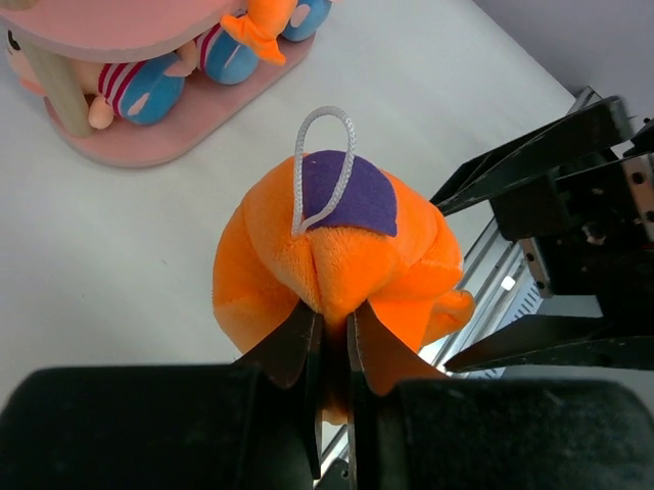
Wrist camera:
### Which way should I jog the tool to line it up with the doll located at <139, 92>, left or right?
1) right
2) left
2

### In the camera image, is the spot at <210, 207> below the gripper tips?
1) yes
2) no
2

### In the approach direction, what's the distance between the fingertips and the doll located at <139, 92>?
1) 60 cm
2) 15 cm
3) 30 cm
3

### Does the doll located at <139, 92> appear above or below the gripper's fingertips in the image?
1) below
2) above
2

